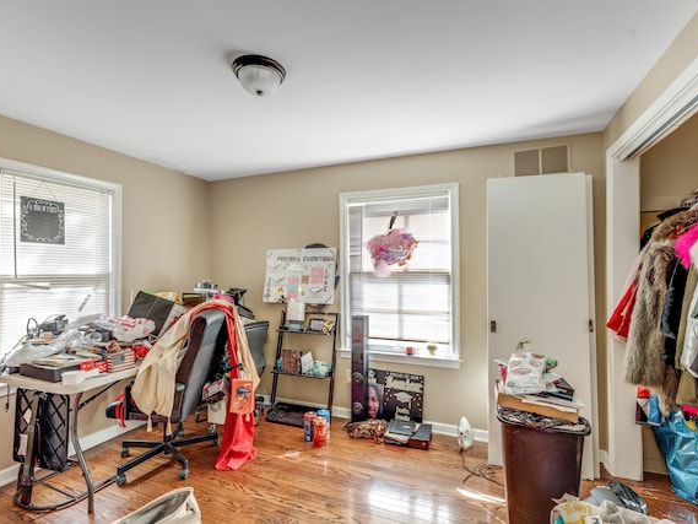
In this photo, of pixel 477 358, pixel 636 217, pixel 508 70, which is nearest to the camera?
pixel 508 70

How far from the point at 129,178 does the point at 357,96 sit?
2286mm

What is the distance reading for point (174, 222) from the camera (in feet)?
12.1

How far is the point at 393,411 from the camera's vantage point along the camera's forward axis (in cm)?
328

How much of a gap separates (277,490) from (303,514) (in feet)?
0.98

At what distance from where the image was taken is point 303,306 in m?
3.53

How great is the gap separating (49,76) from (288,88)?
4.17 feet

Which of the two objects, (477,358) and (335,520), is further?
(477,358)

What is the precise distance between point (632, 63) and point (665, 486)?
8.35ft

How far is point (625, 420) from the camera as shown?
2.44m

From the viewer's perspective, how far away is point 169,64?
1.81 meters

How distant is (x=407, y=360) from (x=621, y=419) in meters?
1.52

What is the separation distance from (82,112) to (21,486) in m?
2.35

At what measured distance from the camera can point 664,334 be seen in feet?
5.81

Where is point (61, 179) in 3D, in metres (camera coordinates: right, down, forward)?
(-2.19, -0.63, 2.73)

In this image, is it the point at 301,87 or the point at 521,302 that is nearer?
the point at 301,87

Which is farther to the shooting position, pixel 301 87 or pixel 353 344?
pixel 353 344

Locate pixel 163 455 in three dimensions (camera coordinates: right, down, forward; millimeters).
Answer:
(-1398, 1460, 2714)

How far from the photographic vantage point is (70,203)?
2.81 m

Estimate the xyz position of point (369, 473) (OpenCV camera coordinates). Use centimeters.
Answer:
(14, 145, 251)

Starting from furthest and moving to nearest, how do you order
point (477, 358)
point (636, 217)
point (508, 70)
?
point (477, 358), point (636, 217), point (508, 70)

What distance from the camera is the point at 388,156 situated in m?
3.33

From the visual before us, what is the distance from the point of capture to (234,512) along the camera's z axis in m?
2.09
